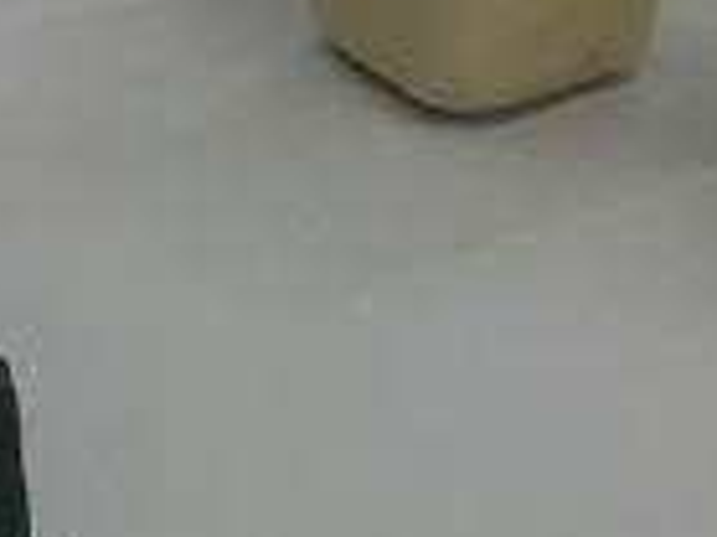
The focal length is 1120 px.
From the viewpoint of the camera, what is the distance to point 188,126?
31.5cm

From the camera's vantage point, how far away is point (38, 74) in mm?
340

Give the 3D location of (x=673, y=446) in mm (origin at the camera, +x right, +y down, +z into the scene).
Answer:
(61, 34, 210)

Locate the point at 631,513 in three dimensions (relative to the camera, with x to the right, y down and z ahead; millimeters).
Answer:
(50, 44, 197)

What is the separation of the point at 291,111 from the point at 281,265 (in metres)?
0.073

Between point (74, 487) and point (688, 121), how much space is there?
0.196m

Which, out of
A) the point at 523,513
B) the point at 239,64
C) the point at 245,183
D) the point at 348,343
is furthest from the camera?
the point at 239,64

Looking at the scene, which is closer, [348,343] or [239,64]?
[348,343]

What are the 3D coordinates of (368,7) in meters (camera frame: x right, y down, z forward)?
(0.004, -0.070, 0.313)

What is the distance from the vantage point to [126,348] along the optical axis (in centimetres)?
23.9

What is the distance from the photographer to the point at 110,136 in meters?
0.312

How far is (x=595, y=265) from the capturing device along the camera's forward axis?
0.259 m

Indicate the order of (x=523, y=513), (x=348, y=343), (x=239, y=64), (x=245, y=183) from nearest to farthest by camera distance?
(x=523, y=513), (x=348, y=343), (x=245, y=183), (x=239, y=64)

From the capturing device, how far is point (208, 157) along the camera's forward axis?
0.988 ft

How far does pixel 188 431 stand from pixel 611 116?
0.529 feet

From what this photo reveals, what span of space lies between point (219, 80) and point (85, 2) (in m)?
0.074

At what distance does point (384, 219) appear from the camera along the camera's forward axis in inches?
10.84

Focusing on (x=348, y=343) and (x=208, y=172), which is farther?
(x=208, y=172)

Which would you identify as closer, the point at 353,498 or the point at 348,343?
the point at 353,498

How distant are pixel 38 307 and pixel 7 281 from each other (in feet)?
0.044

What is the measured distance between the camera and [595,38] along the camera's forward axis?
0.311 metres

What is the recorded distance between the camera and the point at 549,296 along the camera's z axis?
0.250 m
